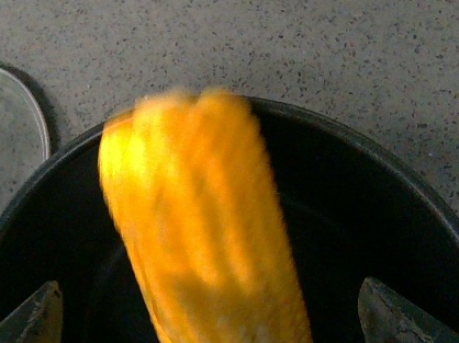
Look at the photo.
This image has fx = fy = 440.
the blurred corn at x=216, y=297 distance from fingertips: 1 inch
